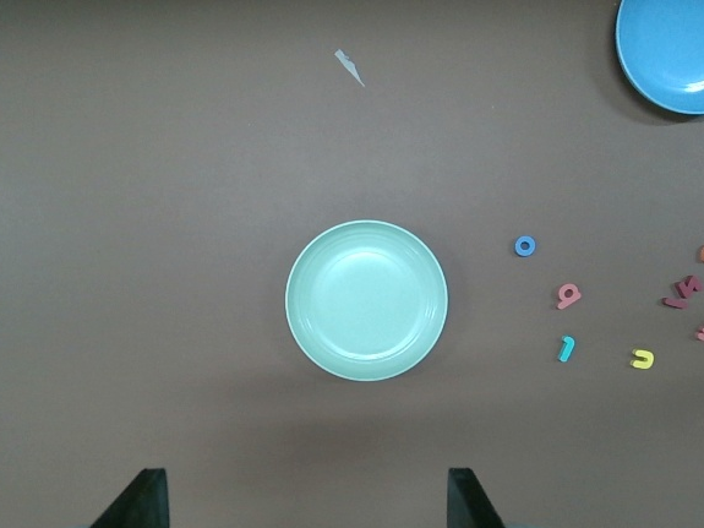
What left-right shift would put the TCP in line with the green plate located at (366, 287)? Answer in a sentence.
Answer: For the fingers to line up with the green plate located at (366, 287), the hand should shift 4.4 cm to the right.
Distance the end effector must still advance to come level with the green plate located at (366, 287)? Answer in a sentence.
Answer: Only counting the approach direction, the green plate located at (366, 287) is forward of the fingertip plane by 43.6 cm.
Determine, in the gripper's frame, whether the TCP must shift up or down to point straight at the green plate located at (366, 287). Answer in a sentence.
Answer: For pointing at the green plate located at (366, 287), the required vertical shift in the gripper's own frame is up.
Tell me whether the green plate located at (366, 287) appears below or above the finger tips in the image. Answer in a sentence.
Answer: In the image, the green plate located at (366, 287) is above the finger tips.
